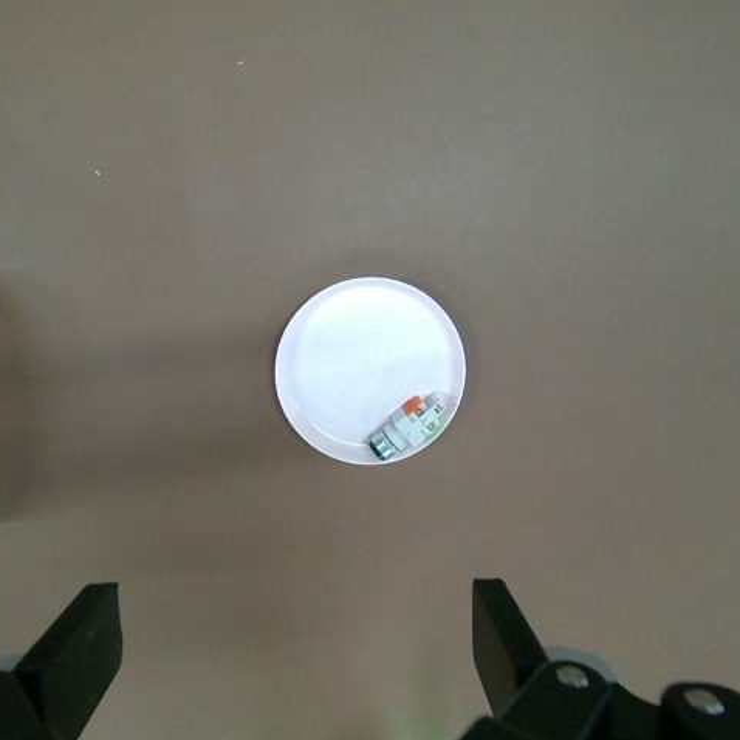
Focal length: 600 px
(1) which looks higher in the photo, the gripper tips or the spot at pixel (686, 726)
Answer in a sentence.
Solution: In the photo, the gripper tips appear higher than the spot at pixel (686, 726).
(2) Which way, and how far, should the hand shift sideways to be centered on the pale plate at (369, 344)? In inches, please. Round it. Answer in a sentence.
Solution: The lateral offset of the pale plate from the gripper fingertips is 2 in right.
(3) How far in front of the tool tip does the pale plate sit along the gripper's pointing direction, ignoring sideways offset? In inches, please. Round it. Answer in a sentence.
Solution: The axial distance from the jaws to the pale plate is 17 in.
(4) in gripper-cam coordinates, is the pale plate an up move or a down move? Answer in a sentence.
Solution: To point straight at the pale plate, the robot's hand shifts in its camera picture up.
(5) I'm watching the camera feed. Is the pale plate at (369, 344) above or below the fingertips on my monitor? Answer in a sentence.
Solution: The pale plate at (369, 344) appears above the fingertips in the picture.
